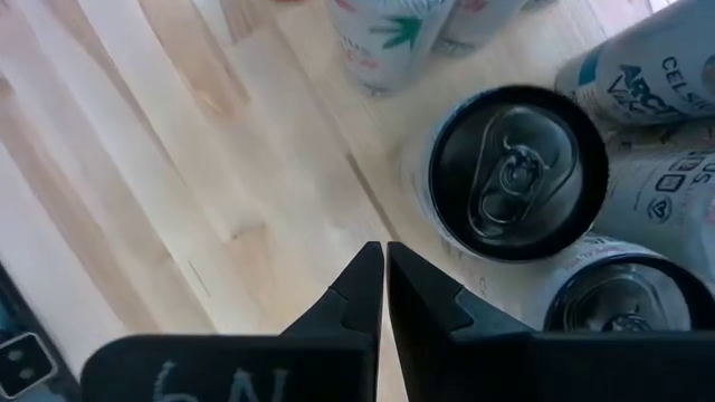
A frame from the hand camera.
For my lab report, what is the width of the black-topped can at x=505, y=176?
I'd estimate 5.6 cm.
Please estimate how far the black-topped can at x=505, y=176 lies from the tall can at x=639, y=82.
About 13.1 cm, straight-line.
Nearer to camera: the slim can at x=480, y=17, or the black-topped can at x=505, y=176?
Pretty sure it's the black-topped can.
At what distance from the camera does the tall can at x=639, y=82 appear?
Roughly 18.1 cm.
